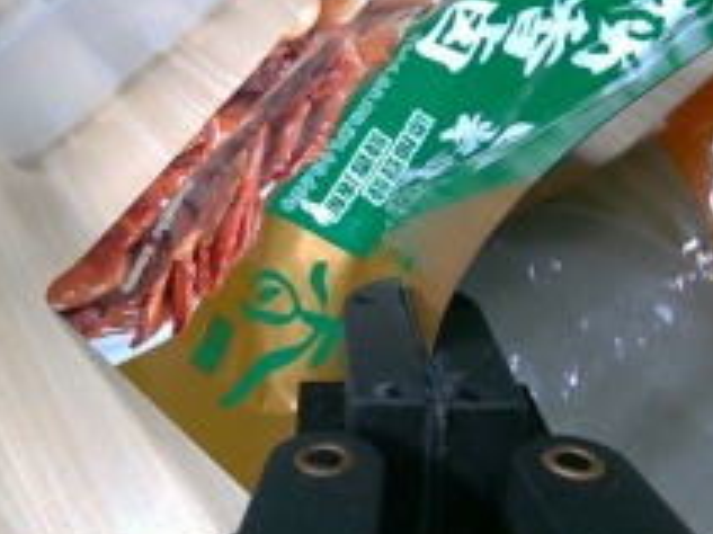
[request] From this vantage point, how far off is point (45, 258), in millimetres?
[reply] Close to 272 millimetres.
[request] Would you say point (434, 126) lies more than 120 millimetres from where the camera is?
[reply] yes
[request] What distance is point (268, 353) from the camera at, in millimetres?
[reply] Roughly 174 millimetres.
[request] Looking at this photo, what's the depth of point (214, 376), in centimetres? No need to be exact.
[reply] Roughly 18 centimetres.
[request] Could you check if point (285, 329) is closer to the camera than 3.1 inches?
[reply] no
